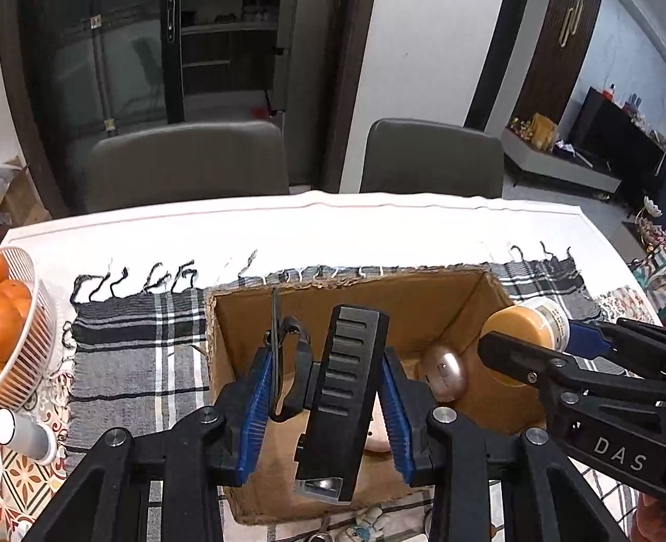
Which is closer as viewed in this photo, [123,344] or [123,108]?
[123,344]

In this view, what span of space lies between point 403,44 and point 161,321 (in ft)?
4.306

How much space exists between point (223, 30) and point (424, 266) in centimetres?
301.2

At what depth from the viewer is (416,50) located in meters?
1.065

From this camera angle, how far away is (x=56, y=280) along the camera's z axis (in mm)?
342

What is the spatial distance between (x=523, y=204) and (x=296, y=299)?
0.679 m

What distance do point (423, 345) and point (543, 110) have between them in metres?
2.999

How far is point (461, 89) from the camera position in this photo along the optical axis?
1235mm

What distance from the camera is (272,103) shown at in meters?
1.391

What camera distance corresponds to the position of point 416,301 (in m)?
0.265

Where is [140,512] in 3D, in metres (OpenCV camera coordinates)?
(-0.046, 0.058, 0.049)

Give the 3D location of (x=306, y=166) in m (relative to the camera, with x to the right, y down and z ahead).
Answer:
(-0.147, -0.586, 1.704)

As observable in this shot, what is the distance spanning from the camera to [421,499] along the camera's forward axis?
24.8 centimetres

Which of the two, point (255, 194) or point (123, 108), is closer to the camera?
point (255, 194)

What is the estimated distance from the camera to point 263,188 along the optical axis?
1.723 ft

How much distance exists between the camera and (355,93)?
1.185 m

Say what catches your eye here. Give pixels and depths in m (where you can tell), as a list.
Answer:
- open cardboard box (236, 338): 0.242 m
- white tube (24, 436)
- tan lid (530, 325): 0.124 m
